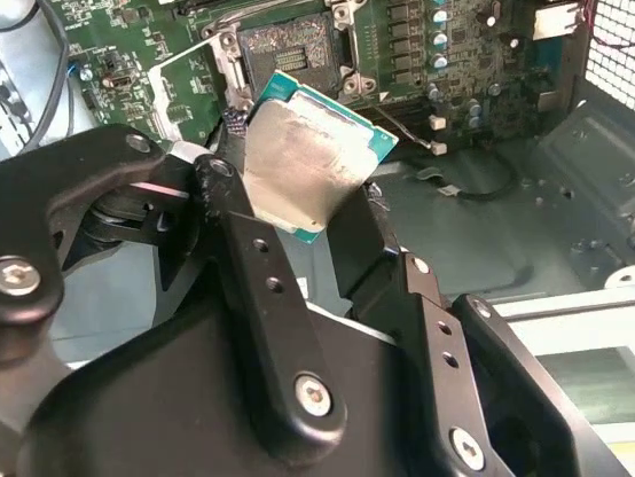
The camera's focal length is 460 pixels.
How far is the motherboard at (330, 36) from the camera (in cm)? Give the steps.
Real size ≈ 29.1 cm
Endpoints: (69, 36), (559, 36)
Apparent size = 559 - 69 = 490 px
Distance from the camera = focal length · real size / apparent size = 460 · 29.1 / 490 = 27.3 cm
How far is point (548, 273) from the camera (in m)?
0.23
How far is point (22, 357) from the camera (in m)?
0.06
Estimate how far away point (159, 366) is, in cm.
6.3
